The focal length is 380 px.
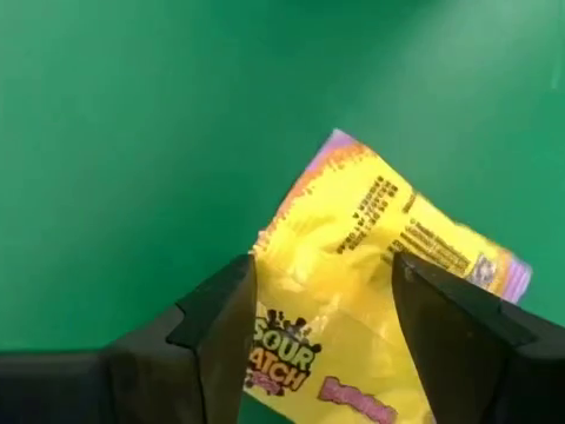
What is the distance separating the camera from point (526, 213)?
0.119 meters

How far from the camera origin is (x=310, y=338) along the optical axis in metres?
0.102

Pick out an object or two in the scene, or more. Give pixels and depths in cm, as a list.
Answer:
- yellow candy packet [381,293]: 10.6 cm

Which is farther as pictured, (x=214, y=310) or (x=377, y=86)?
(x=377, y=86)

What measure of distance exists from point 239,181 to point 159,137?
2.4 centimetres

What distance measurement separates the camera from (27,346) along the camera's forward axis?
9.7 cm

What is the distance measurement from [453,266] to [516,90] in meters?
0.059

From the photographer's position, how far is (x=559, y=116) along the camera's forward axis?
120 millimetres

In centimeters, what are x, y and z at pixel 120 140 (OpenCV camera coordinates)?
(-4.2, -1.9, 10.0)

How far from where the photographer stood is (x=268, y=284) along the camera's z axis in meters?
0.101

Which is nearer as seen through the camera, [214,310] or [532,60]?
[214,310]

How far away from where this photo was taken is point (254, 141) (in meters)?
0.105

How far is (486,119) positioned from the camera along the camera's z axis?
11.6cm

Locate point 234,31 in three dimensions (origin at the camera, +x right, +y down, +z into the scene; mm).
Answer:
(-13, -49, 104)

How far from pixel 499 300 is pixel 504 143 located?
63mm

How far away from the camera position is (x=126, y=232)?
3.94 inches

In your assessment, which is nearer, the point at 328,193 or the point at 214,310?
the point at 214,310
